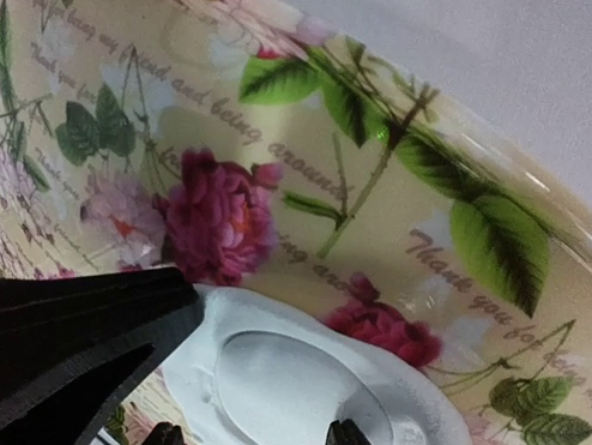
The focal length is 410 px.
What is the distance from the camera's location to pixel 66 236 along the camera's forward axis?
0.425ft

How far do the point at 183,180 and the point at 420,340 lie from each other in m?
0.062

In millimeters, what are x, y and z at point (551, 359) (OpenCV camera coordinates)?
(51, 26, 68)

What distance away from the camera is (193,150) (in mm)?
86

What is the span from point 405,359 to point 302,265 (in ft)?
0.100

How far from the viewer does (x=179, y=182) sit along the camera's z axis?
3.63 inches

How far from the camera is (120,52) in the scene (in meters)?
0.085

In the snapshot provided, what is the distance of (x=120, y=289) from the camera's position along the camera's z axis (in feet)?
0.277

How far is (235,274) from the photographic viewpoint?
0.096 m

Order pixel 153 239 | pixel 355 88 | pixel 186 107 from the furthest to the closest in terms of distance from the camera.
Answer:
pixel 153 239 → pixel 186 107 → pixel 355 88

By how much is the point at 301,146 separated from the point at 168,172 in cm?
3.5

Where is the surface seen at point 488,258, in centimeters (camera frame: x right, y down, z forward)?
(3.4, 0.6, 6.7)

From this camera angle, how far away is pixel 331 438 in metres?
0.083

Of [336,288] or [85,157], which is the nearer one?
[336,288]

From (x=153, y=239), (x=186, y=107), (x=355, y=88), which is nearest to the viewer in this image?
(x=355, y=88)

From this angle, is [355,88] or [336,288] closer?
[355,88]

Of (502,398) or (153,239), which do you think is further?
(153,239)

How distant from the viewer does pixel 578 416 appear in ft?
0.228

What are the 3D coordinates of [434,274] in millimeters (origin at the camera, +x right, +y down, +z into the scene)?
(26, 9, 73)

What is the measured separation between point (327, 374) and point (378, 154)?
0.051 meters

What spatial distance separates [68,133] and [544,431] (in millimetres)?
146

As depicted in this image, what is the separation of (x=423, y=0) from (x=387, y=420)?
0.085m

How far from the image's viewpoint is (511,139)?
0.059m
